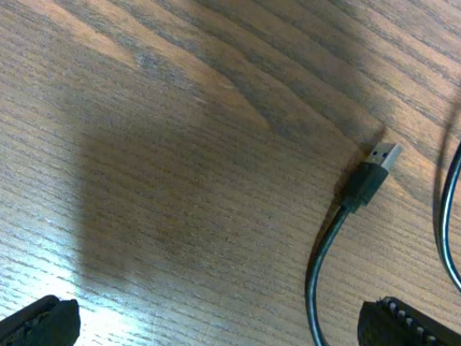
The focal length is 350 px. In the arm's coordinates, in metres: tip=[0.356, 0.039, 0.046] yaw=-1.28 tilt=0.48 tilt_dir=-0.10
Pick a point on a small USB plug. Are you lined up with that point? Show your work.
Small USB plug: pixel (371, 173)
Spot straight below the gripper: (193, 269)
Offset right in the image ≈ 0.077 m
Offset up in the image ≈ 0.042 m
Image right, in the arm's axes = (cos(yaw), sin(yaw)) = (cos(-1.28), sin(-1.28)) = (0.287, -0.958)
Image up, in the arm's axes = (-sin(yaw), cos(yaw)) = (0.958, 0.287)
Move = offset right * image right + offset up * image up = 0.077 * (0.287, -0.958) + 0.042 * (0.958, 0.287) = (0.062, -0.062) m
New position = tip + move = (0.356, 0.039) + (0.062, -0.062) = (0.418, -0.023) m
Length of the move = sqrt(0.062^2 + (-0.062)^2) = 0.088 m
Lined up (within 0.02 m)? 0.088 >= 0.02, so no
